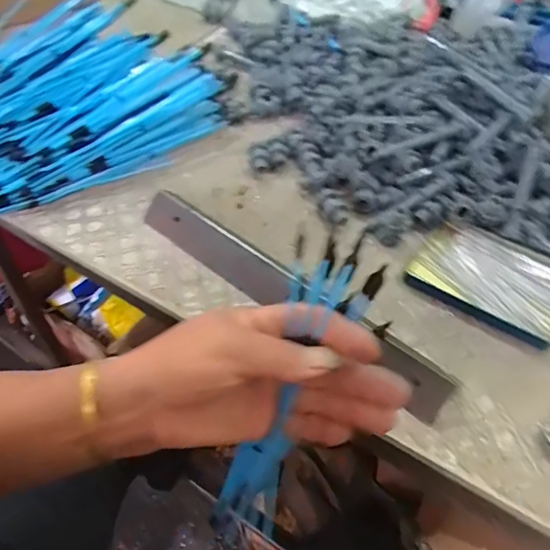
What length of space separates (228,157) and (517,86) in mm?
300

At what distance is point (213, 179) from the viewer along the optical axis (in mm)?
541

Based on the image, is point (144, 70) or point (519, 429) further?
point (144, 70)

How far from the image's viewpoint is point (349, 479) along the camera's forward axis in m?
0.894

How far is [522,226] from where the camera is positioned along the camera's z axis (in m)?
0.478

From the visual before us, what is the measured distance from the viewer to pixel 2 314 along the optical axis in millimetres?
1090

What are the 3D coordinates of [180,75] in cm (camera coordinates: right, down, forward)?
(-10.5, -21.8, 53.3)

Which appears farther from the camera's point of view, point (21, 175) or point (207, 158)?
point (207, 158)

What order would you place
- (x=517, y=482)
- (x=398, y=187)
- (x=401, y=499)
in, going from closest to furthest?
(x=517, y=482) < (x=398, y=187) < (x=401, y=499)

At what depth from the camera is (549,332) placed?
420 millimetres

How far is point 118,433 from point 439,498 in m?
0.610

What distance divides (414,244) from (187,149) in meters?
0.266

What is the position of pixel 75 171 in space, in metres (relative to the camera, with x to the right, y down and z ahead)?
(-0.204, -0.106, 0.479)

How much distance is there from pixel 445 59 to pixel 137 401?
54.8cm

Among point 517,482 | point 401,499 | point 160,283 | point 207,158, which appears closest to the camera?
point 517,482

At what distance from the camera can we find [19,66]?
1.607 feet

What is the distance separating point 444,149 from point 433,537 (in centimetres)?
54.9

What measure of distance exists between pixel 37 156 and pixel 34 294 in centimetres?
71.4

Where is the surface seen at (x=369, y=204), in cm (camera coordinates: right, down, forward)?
(9.1, -6.9, 49.7)

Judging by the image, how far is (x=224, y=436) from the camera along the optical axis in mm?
265

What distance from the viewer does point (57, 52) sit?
51.5cm

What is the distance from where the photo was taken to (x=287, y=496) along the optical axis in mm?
937

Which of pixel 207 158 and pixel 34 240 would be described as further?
pixel 207 158
